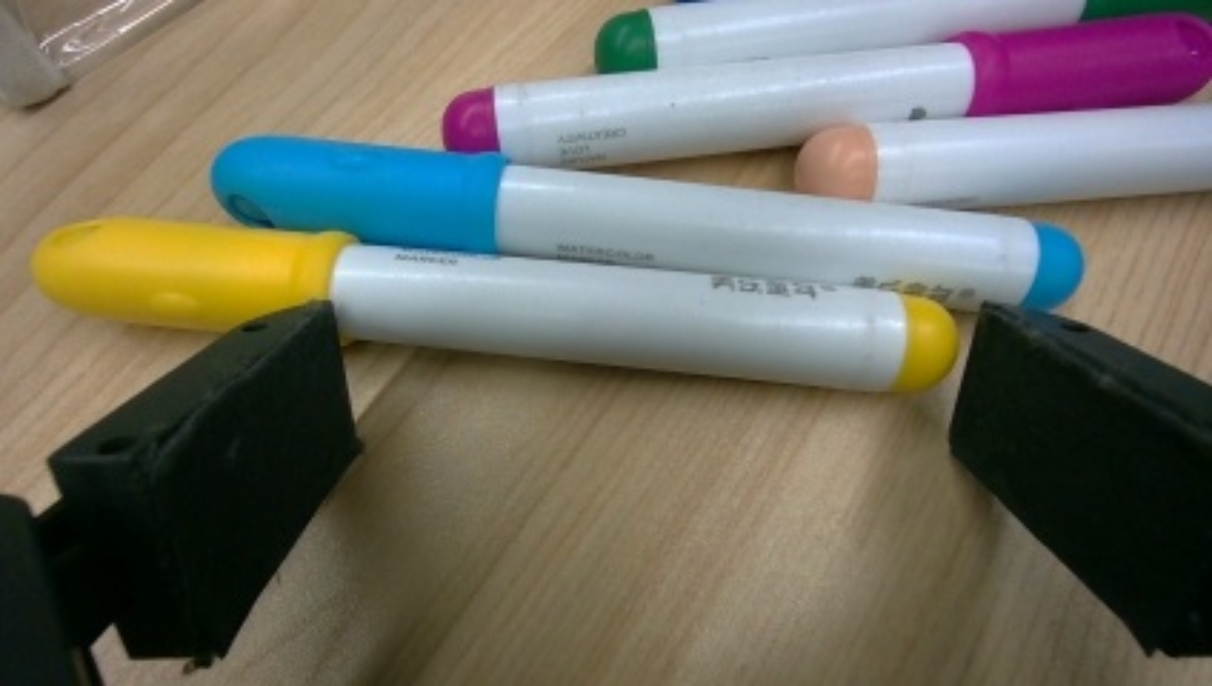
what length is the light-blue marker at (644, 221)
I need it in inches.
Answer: 5.2 in
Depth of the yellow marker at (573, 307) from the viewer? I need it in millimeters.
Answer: 87 mm
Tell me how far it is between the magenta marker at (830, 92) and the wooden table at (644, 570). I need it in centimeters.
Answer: 8.2 cm
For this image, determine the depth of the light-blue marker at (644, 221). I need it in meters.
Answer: 0.093 m
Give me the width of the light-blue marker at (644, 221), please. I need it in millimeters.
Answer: 13 mm
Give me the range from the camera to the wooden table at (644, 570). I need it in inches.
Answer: 3.5 in
